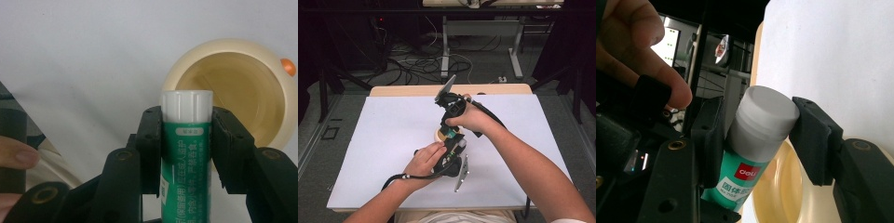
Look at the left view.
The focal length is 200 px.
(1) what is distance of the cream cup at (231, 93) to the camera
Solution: 0.226 m
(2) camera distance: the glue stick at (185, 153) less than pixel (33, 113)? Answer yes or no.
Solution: yes
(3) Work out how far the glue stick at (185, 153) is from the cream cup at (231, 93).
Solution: 0.165 m
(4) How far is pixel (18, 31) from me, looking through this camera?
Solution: 0.319 m
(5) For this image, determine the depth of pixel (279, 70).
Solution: 0.126 m
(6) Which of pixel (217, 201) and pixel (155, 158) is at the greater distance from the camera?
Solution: pixel (217, 201)
